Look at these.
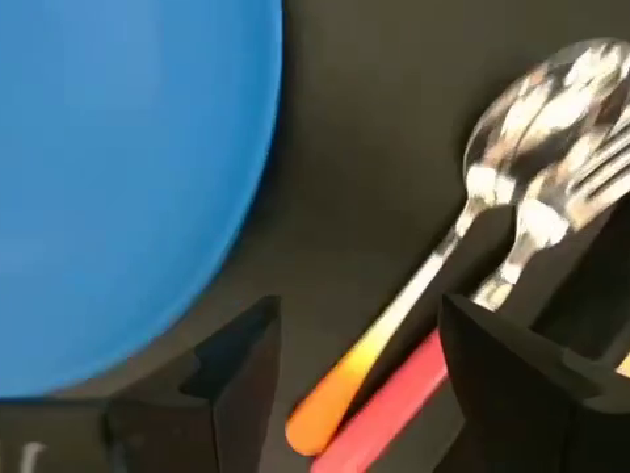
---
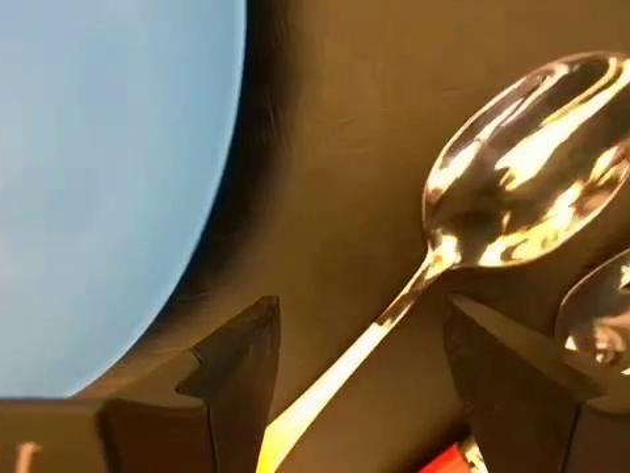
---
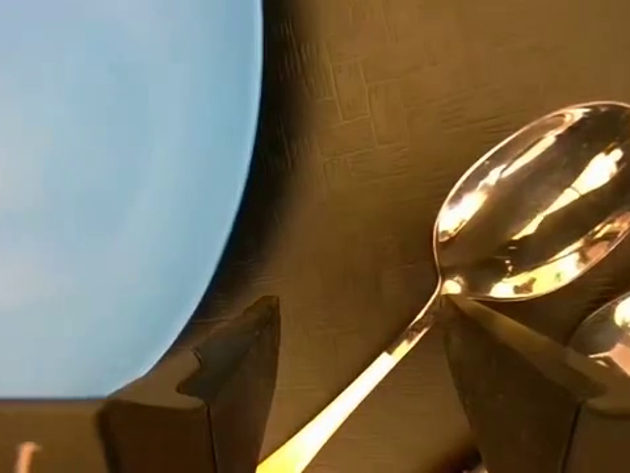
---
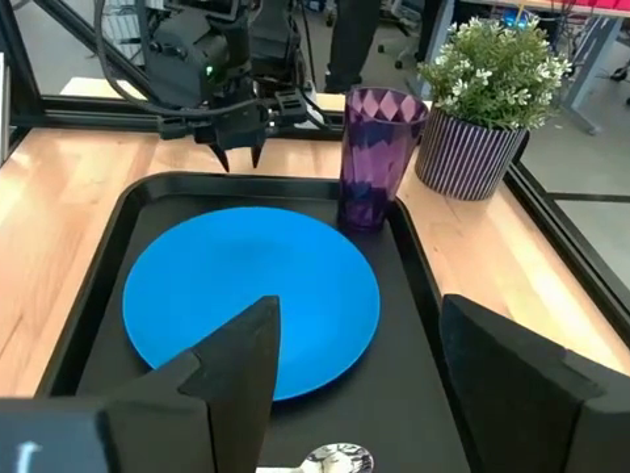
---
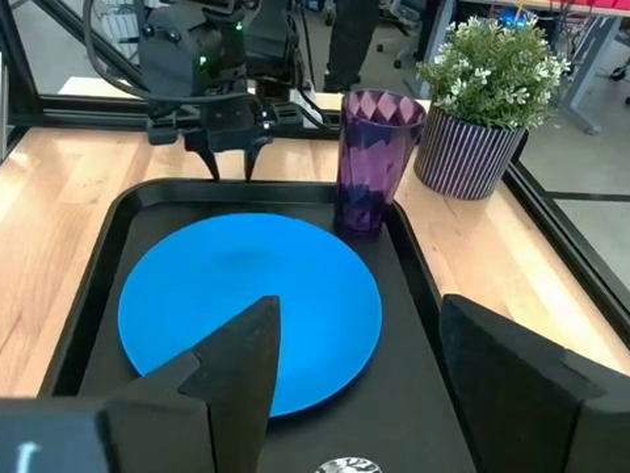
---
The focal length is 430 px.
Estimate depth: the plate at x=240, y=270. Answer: The depth is 442 mm.
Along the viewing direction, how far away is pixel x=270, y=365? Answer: Maybe 90 mm.
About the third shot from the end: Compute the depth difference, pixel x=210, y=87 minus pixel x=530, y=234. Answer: 26 mm more distance.
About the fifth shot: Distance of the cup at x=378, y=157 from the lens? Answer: About 439 mm from the camera.
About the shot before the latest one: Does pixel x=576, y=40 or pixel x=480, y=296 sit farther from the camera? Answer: I'd go with pixel x=576, y=40.
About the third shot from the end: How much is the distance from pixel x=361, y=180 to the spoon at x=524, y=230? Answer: Around 43 mm.
